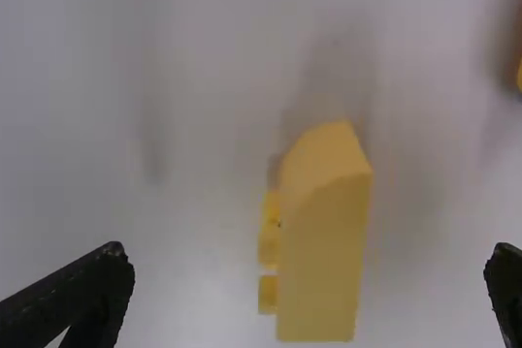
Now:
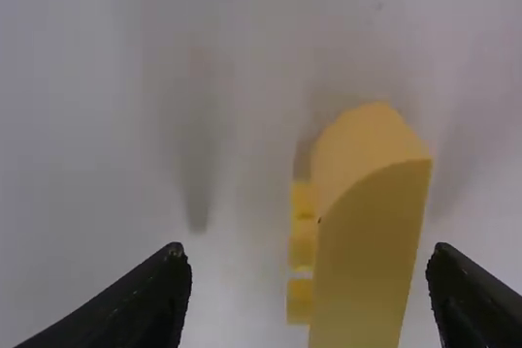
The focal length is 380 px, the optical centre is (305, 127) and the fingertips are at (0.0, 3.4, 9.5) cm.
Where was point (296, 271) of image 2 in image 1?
[266, 268]
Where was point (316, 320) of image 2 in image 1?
[282, 311]
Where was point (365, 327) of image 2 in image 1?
[324, 314]
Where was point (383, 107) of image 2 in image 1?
[342, 126]
